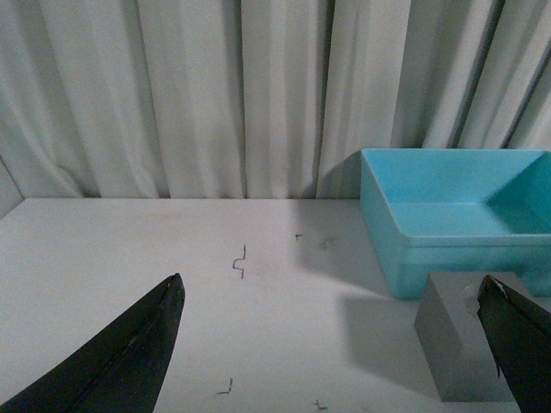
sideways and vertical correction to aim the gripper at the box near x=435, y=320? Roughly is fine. right: 13 centimetres and down: 20 centimetres
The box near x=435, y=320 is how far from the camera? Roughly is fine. approx. 35 centimetres
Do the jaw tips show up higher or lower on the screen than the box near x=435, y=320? higher
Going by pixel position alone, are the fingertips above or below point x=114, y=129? below
